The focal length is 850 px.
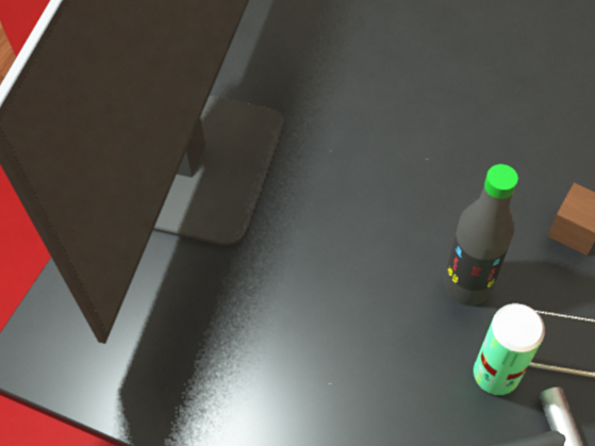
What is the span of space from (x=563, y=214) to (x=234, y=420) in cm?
45.8

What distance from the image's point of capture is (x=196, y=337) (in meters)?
1.006

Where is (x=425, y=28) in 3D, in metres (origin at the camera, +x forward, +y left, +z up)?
(1.253, -0.189, 0.288)

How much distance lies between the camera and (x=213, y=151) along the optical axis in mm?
1132

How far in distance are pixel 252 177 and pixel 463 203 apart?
0.275m

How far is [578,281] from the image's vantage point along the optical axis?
103.1cm

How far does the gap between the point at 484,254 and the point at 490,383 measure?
146mm

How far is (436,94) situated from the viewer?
118.8 cm

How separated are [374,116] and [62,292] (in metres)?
0.468

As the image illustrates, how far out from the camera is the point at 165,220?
1078mm

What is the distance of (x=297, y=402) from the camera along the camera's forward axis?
0.962 metres

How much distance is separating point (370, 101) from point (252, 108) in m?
0.164

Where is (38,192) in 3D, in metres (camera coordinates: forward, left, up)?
(0.678, 0.202, 0.024)

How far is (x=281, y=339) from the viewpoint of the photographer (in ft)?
3.288

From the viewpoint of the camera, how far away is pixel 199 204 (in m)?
1.089

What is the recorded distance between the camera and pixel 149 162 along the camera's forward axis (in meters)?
0.911

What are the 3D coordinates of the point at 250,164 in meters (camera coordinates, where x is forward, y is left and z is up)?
(1.120, 0.061, 0.077)
